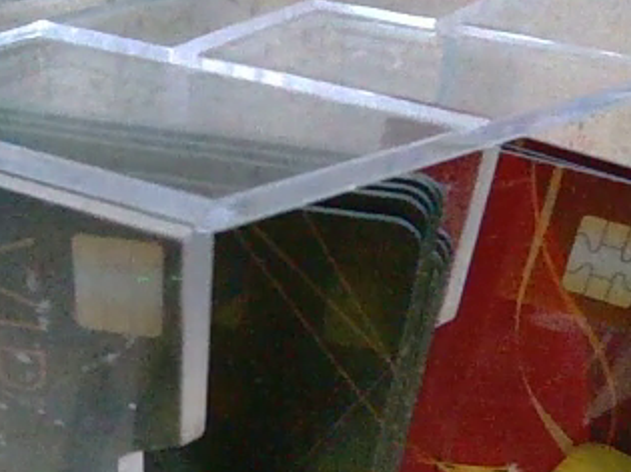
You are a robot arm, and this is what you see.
Depth of the surface at <193, 165> from the viewer? 65mm
Of the surface at <35, 409> and the surface at <307, 7>, which has the smaller depth? the surface at <35, 409>
Find the distance between the surface at <507, 263> and the camera. 105mm
What's the range from the camera to the surface at <107, 7>? 97mm
